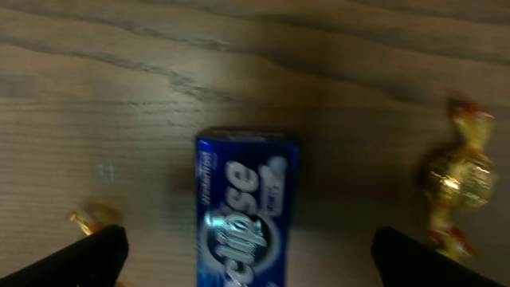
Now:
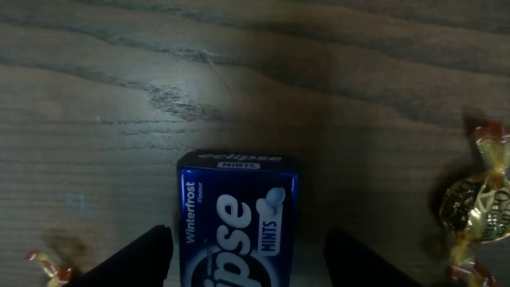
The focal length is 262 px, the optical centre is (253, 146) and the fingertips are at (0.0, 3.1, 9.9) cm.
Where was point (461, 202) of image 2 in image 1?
[442, 174]
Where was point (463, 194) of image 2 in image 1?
[444, 166]
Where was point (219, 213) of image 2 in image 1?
[230, 178]
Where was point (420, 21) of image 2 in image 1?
[409, 12]
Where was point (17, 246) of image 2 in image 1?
[58, 210]
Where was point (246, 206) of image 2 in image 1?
[253, 172]
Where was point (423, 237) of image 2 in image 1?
[408, 205]
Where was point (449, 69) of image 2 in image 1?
[435, 56]
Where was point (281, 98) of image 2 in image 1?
[285, 82]
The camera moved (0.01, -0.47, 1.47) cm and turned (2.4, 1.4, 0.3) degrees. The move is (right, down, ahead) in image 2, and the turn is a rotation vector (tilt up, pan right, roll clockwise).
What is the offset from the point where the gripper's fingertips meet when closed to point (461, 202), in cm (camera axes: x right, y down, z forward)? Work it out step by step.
Match in image 1: (442, 174)
Lens distortion: small
Corrected for the turn = (442, 174) rotated by (-2.4, -1.4, -0.3) degrees = (434, 184)
Parallax in x = 434 − 461 = -27 px
Pixels from centre = 434 − 253 = 181 px
Depth = (focal length × move right − pixels from centre × move ahead) ÷ parallax = (262 × 0.01 − 181 × 1.47) ÷ (-27) = (2.62 − 266.07) ÷ (-27) = -263.45 ÷ (-27) = 9.8 cm
Right of the camera = (x − centre x) × depth ÷ focal length = (461 − 253) × 9.8 ÷ 262 = 7.8 cm
Down from the camera = (y − centre y) × depth ÷ focal length = (202 − 146) × 9.8 ÷ 262 = 2.1 cm
Offset = (right, down, depth) − fingertips = (7.8, 2.1, 9.8) − (0.0, 3.1, 9.9) = (7.8, -1.0, -0.1) cm
If I closed now, would that point be between the fingertips? no
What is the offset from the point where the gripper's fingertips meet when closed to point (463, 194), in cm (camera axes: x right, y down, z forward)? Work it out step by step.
Match in image 1: (444, 166)
Lens distortion: small
Corrected for the turn = (444, 166) rotated by (-2.4, -1.4, -0.3) degrees = (435, 176)
Parallax in x = 435 − 463 = -28 px
Pixels from centre = 435 − 253 = 182 px
Depth = (focal length × move right − pixels from centre × move ahead) ÷ parallax = (262 × 0.01 − 182 × 1.47) ÷ (-28) = (2.62 − 267.54) ÷ (-28) = -264.92 ÷ (-28) = 9.5 cm
Right of the camera = (x − centre x) × depth ÷ focal length = (463 − 253) × 9.5 ÷ 262 = 7.6 cm
Down from the camera = (y − centre y) × depth ÷ focal length = (194 − 146) × 9.5 ÷ 262 = 1.7 cm
Offset = (right, down, depth) − fingertips = (7.6, 1.7, 9.5) − (0.0, 3.1, 9.9) = (7.6, -1.4, -0.4) cm
If I closed now, would that point be between the fingertips? no
